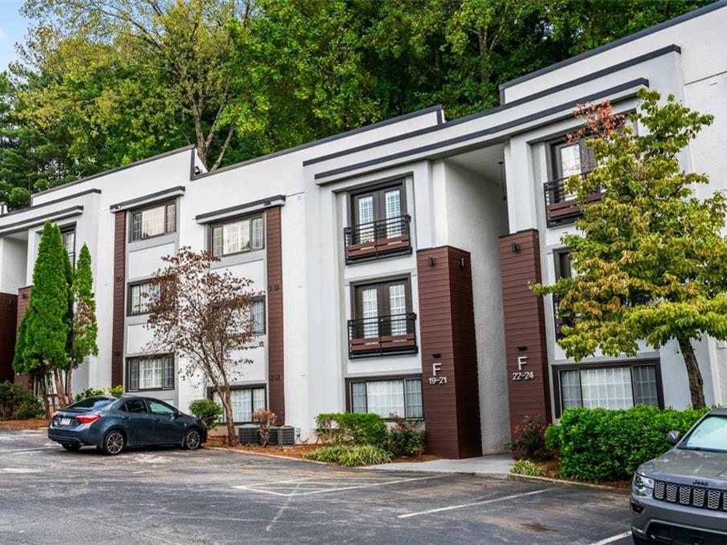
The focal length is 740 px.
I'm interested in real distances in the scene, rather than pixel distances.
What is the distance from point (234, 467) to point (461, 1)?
2250 centimetres

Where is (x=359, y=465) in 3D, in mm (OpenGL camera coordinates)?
(-100, -4848, -18547)

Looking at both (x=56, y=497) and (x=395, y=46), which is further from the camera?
(x=395, y=46)

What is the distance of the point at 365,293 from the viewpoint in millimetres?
22923

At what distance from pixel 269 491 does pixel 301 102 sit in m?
25.6

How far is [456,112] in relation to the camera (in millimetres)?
32426

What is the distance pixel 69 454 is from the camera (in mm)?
18293

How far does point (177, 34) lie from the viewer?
3848 centimetres

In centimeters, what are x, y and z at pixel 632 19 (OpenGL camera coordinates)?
(1032, 972, -2843)

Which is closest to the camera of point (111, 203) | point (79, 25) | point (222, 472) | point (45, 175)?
point (222, 472)

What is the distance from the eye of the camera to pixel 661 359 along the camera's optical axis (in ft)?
55.9

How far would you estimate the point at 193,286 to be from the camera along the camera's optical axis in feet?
72.5

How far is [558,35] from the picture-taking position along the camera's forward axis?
100 ft

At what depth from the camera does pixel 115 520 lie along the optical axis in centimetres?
1011

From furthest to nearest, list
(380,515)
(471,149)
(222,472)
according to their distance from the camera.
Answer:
1. (471,149)
2. (222,472)
3. (380,515)

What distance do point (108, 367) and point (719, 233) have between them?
21489 millimetres

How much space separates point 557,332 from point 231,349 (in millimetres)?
9629

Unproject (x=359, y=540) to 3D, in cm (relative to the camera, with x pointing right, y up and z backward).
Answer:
(-5, -331, -910)

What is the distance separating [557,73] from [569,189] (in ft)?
21.6

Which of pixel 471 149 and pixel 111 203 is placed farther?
pixel 111 203

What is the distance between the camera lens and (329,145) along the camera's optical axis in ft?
79.7

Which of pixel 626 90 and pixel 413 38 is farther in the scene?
pixel 413 38

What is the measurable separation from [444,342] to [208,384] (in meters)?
9.05
